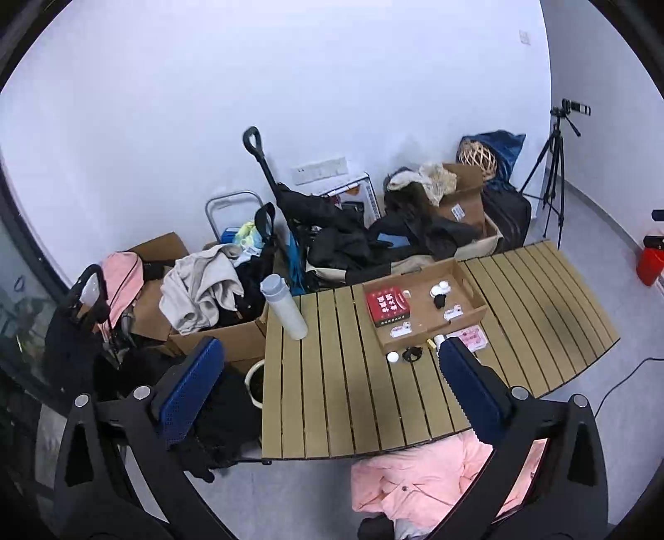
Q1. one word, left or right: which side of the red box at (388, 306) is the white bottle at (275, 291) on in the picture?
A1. left

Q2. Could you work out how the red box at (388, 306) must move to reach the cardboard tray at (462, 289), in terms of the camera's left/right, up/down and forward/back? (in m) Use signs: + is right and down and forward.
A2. 0.240, -0.040, 0.014

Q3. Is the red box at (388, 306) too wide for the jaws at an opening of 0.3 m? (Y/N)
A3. N

